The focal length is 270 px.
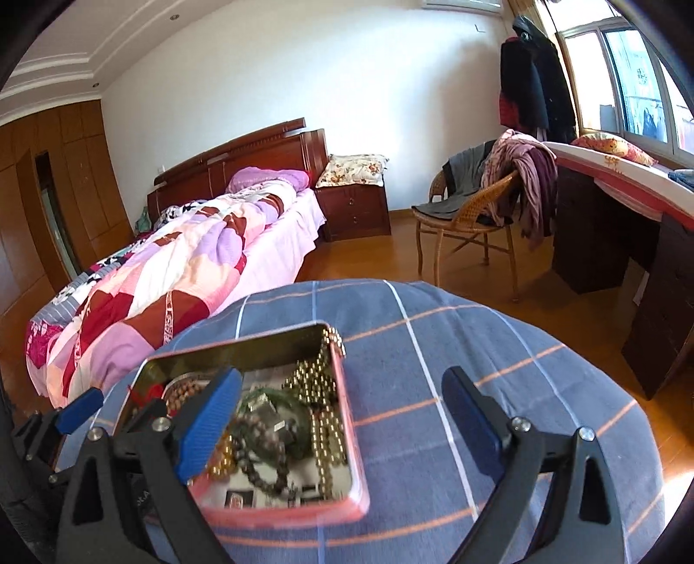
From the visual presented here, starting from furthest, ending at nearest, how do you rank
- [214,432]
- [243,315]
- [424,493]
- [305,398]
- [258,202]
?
1. [258,202]
2. [243,315]
3. [305,398]
4. [424,493]
5. [214,432]

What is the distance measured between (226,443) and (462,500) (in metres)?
0.167

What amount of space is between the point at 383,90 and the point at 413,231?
123.9 cm

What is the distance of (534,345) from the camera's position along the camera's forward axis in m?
0.180

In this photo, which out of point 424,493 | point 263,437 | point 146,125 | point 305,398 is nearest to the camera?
point 424,493

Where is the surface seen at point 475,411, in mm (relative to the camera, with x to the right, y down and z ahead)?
(47, 39, 76)

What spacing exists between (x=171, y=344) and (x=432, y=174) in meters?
2.323

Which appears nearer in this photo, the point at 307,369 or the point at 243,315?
the point at 307,369

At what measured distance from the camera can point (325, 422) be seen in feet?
0.572

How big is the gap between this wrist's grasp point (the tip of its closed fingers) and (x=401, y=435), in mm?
79

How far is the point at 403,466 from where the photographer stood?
14.1 cm

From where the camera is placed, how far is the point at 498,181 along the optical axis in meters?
0.728

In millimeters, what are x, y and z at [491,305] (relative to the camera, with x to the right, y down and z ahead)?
(721, 43, 1110)

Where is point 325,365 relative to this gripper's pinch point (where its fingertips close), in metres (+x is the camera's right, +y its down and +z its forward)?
(-0.011, 0.017, 0.073)

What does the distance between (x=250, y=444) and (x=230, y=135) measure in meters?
2.616

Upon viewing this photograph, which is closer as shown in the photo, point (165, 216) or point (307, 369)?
point (307, 369)

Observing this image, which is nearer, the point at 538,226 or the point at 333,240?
the point at 538,226

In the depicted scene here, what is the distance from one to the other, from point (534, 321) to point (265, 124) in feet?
7.996

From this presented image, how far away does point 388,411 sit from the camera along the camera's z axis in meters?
0.180

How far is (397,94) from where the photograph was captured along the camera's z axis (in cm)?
169.3

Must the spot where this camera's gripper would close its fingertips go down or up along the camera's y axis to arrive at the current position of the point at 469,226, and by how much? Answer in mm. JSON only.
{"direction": "up", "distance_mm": 309}

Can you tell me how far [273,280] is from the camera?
3.648ft

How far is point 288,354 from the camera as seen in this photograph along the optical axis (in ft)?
0.766

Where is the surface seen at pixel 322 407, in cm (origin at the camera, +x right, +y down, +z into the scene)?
(-1.3, 8.2, 18.4)

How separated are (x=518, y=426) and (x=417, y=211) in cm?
119.3

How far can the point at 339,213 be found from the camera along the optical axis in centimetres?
196.7

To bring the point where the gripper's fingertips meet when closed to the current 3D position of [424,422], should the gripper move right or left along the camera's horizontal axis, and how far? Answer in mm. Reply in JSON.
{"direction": "right", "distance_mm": 59}
